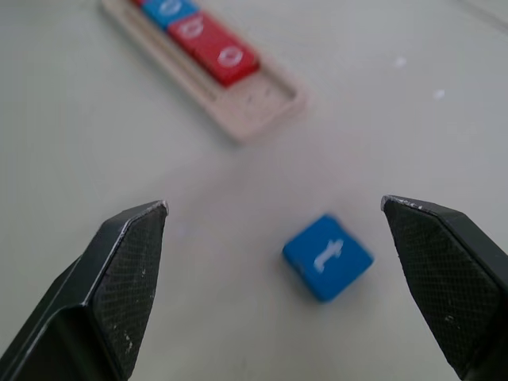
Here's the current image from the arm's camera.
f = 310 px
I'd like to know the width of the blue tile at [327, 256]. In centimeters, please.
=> Somewhere near 2.7 cm.
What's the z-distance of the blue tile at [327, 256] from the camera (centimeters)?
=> 13.0 cm or so.
